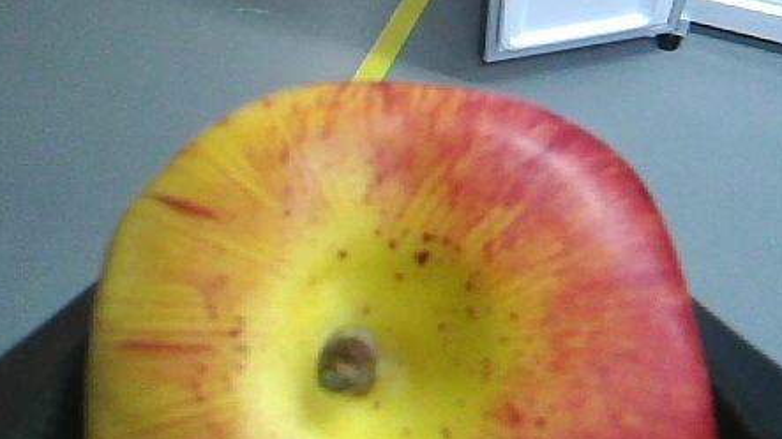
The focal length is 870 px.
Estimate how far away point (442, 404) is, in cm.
8.6
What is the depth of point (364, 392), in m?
0.086
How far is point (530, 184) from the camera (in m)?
0.092
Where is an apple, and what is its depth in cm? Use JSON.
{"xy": [398, 332], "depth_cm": 8.9}
